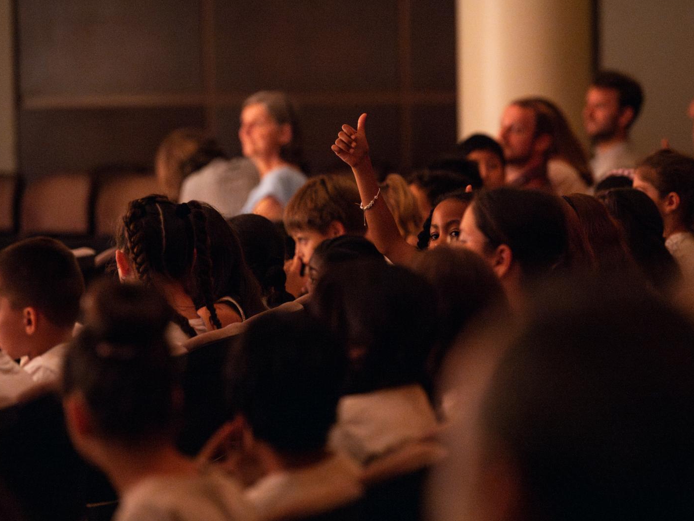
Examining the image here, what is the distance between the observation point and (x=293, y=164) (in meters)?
8.58

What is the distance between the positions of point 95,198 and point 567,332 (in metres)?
12.4

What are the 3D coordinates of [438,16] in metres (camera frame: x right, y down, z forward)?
(0.68, -1.81, 15.08)

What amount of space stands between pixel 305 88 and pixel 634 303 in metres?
13.5

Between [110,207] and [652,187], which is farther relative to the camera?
[110,207]

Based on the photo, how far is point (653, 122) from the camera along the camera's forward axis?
45.6 ft

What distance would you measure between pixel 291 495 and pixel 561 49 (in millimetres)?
9161

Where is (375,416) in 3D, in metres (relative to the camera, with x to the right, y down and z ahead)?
(0.04, 0.22, 2.91)

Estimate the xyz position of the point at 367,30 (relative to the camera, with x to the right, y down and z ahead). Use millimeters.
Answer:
(151, -1710, 15116)

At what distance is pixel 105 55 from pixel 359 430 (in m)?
12.6

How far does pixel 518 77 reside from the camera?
37.1 ft

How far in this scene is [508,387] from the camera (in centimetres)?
178

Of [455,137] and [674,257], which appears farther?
[455,137]

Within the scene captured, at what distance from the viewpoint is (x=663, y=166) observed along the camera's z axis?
578 centimetres

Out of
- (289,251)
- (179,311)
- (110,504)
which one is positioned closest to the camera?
(110,504)

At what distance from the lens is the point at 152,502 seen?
2170 mm

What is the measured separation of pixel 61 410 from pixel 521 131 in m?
5.76

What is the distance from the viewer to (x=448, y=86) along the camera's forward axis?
15210 mm

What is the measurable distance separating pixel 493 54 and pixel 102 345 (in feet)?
29.9

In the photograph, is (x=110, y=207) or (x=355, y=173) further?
(x=110, y=207)

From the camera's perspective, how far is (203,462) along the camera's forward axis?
269cm

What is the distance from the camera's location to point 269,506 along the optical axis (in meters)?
2.30

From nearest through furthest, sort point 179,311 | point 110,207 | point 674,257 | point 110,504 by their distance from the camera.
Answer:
point 110,504 → point 179,311 → point 674,257 → point 110,207
